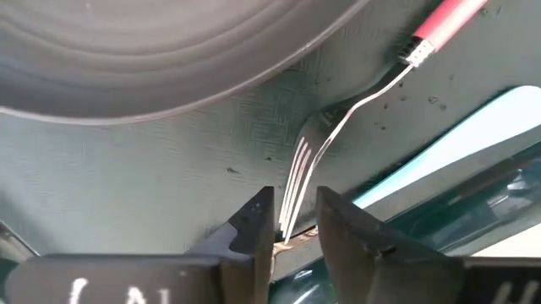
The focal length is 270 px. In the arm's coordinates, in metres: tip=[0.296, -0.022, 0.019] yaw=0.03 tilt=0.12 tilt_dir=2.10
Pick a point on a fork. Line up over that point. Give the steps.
Fork: pixel (453, 13)
Where the gripper would land: (296, 181)
Offset right in the image ≈ 0.056 m
Offset up in the image ≈ 0.071 m
Image right, in the arm's axes = (cos(yaw), sin(yaw)) = (cos(0.03), sin(0.03)) = (1.000, 0.030)
Image up, in the arm's axes = (-sin(yaw), cos(yaw)) = (-0.030, 1.000)
Move = offset right × image right + offset up × image up = 0.056 × (1.000, 0.030) + 0.071 × (-0.030, 1.000) = (0.054, 0.073) m
Target = tip + move = (0.296, -0.022) + (0.054, 0.073) = (0.350, 0.051) m
Distance to move = √(0.054² + 0.073²) = 0.091 m
Lined up already (within 0.02 m)? 0.091 ≥ 0.02, so no
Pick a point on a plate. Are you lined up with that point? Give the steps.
Plate: pixel (112, 62)
Where the gripper would land: (296, 181)
Offset right in the image ≈ -0.081 m
Offset up in the image ≈ 0.056 m
Image right, in the arm's axes = (cos(yaw), sin(yaw)) = (cos(0.03), sin(0.03)) = (1.000, 0.030)
Image up, in the arm's axes = (-sin(yaw), cos(yaw)) = (-0.030, 1.000)
Move = offset right × image right + offset up × image up = -0.081 × (1.000, 0.030) + 0.056 × (-0.030, 1.000) = (-0.083, 0.054) m
Target = tip + move = (0.296, -0.022) + (-0.083, 0.054) = (0.213, 0.032) m
Distance to move = √((-0.083)² + 0.054²) = 0.099 m
Lined up (within 0.02 m)? 0.099 ≥ 0.02, so no
